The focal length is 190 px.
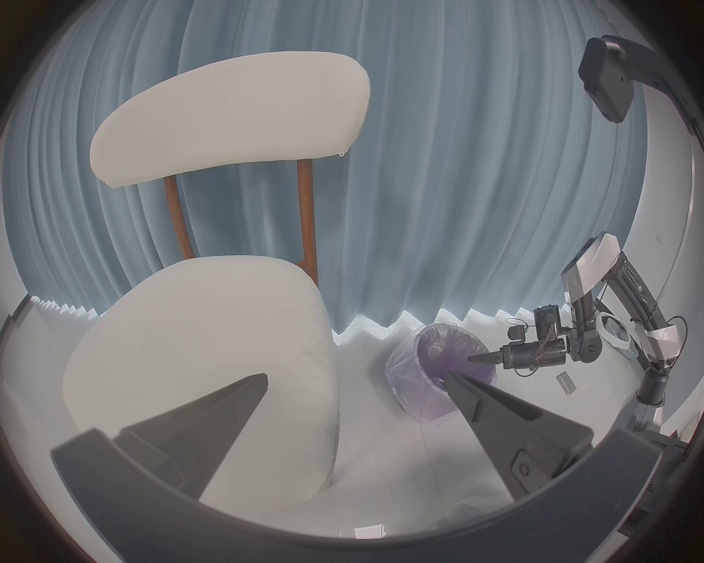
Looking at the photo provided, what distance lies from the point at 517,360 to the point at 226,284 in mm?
594

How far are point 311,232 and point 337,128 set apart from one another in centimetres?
24.2

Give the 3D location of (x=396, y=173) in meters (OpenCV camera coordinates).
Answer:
(0.124, -0.299, 0.468)

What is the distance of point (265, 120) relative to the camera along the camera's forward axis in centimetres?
19.6

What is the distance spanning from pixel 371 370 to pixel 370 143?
73.5cm

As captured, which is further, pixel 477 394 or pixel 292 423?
pixel 292 423

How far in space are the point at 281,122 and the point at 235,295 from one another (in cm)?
24.8

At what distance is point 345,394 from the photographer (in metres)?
0.59

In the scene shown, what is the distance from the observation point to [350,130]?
19.3 centimetres

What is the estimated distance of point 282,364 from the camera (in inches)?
6.57

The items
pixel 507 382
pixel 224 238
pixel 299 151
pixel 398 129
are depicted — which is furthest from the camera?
pixel 507 382

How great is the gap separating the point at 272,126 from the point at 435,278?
701mm

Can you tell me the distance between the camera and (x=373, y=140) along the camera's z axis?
42.4cm

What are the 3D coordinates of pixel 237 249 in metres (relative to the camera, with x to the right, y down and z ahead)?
(-0.350, -0.104, 0.527)

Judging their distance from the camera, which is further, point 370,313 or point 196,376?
point 370,313

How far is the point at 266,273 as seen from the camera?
0.30 meters

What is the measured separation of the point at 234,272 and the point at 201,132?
0.24 metres

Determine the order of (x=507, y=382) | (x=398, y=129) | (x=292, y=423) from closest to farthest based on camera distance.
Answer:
1. (x=292, y=423)
2. (x=398, y=129)
3. (x=507, y=382)

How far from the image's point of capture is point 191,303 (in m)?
0.22

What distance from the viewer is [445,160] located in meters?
0.48

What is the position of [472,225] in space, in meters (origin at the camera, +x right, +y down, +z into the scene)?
(0.378, -0.180, 0.518)

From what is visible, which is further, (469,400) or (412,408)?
(412,408)

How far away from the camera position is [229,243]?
49.9 centimetres
